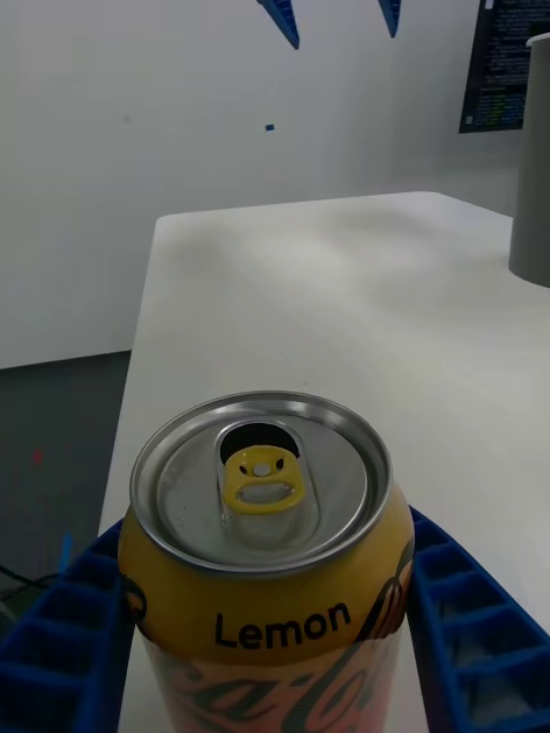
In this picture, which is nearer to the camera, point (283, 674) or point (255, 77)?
point (283, 674)

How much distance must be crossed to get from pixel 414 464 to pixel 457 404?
0.253 ft

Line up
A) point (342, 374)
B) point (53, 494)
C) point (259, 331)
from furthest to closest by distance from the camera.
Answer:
point (53, 494) > point (259, 331) > point (342, 374)

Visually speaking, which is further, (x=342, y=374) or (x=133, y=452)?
(x=342, y=374)

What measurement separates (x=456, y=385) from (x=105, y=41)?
5.999 ft

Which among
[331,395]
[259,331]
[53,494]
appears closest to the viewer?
[331,395]

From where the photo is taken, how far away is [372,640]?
0.286 feet

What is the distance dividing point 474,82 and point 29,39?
1486 mm

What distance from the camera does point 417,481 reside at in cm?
25.5

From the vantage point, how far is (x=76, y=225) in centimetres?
183.8

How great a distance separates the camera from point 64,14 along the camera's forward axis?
152.0 centimetres

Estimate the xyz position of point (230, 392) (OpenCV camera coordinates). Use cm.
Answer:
(-3.3, 1.9, 34.0)

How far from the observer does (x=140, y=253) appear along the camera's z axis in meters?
1.95

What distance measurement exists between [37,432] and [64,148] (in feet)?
3.48

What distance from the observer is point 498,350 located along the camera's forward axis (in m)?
0.39

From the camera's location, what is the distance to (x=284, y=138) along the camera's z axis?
6.103 ft

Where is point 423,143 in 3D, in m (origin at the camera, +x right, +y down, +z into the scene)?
(0.646, -0.970, 1.996)

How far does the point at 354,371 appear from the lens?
364 millimetres

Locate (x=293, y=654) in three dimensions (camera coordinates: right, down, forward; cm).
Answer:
(0.3, 5.1, 8.0)

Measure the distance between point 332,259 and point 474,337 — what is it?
0.885 feet

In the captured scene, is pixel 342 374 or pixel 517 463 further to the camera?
pixel 342 374

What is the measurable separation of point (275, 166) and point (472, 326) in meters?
1.68

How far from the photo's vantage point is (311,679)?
0.08 meters
